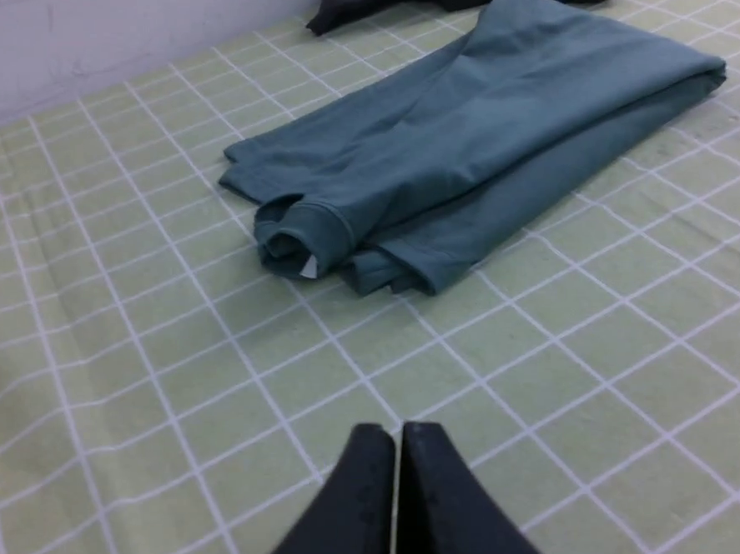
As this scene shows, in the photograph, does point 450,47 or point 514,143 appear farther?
point 450,47

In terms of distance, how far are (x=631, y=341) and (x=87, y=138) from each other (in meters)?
0.500

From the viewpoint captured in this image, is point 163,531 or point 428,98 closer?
point 163,531

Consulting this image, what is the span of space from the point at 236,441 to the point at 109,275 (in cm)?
18.8

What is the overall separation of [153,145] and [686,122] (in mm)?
421

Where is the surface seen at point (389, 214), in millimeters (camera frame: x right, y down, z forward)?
(12, -38, 453)

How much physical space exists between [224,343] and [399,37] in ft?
1.341

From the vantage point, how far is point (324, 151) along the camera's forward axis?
567 mm

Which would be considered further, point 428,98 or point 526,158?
point 428,98

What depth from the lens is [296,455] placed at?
0.370 m

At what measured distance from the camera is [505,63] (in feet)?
1.925

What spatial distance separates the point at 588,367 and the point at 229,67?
49.7 centimetres

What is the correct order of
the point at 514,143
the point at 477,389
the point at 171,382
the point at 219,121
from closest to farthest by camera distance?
the point at 477,389
the point at 171,382
the point at 514,143
the point at 219,121

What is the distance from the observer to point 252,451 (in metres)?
0.376

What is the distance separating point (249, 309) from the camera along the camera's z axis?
1.512 ft

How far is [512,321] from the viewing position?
41.6 centimetres

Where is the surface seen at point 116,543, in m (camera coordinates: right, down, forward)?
(-0.116, 0.122, 0.346)

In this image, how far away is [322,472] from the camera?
360 mm

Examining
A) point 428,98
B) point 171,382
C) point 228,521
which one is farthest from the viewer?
point 428,98

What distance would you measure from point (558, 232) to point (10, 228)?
40.3cm

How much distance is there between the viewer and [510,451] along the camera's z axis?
35.2 centimetres

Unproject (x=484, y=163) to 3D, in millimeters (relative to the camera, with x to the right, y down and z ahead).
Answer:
(70, -70, 464)

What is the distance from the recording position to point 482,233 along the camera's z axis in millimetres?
450
